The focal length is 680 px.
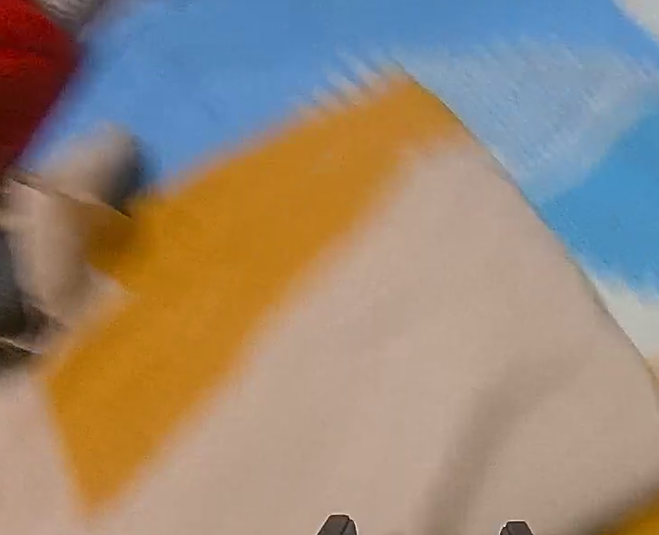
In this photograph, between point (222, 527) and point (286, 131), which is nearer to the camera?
point (222, 527)

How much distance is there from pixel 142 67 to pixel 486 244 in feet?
1.644

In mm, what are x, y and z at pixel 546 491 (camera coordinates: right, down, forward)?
(61, 62, 178)

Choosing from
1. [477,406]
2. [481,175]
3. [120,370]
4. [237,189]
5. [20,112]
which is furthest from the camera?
[20,112]

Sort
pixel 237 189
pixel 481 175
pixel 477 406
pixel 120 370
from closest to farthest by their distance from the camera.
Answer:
1. pixel 477 406
2. pixel 481 175
3. pixel 120 370
4. pixel 237 189

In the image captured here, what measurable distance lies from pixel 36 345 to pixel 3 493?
94mm

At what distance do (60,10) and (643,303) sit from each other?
3.556ft

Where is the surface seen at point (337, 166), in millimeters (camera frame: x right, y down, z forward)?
(3, -48, 320)

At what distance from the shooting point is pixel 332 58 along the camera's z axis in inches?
18.31

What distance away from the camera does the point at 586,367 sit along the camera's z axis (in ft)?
0.636

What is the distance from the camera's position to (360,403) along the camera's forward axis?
0.744 feet

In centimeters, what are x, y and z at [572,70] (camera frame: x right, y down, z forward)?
(12.7, -11.1, 34.4)

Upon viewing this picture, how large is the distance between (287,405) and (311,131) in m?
0.168

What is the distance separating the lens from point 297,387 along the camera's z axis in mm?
249

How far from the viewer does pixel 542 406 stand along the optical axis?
0.193 m

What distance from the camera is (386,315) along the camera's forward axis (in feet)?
0.793

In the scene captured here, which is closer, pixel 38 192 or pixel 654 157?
pixel 654 157

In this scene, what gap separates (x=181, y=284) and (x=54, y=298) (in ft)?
0.296

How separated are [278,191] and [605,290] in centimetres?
16.6

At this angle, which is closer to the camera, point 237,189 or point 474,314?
point 474,314

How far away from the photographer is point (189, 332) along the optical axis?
0.992ft

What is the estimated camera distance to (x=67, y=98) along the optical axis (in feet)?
2.141

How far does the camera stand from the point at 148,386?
11.59 inches
